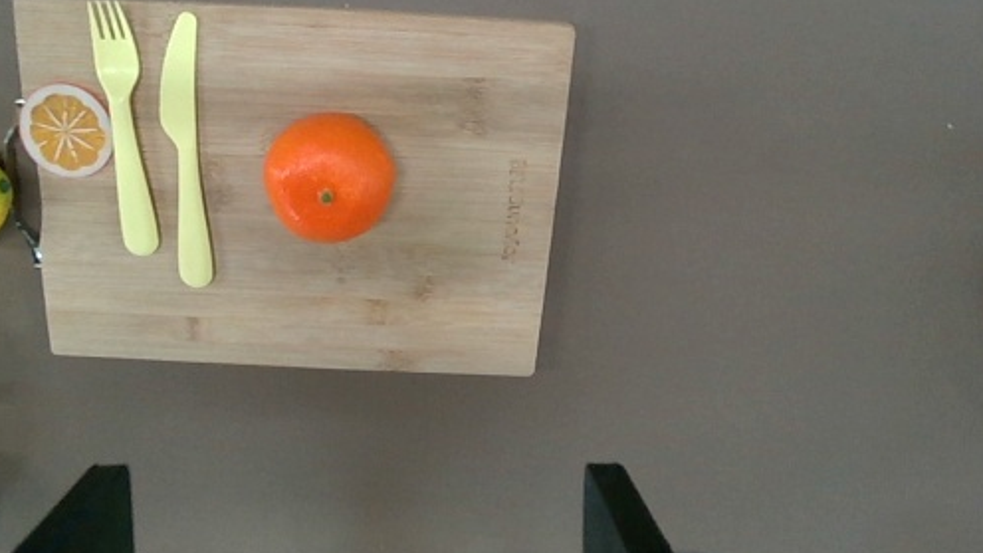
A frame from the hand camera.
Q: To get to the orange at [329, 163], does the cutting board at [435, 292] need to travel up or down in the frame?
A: Up.
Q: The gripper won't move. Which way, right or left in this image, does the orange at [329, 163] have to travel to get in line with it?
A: Right.
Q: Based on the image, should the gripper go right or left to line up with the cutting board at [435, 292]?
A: Right.
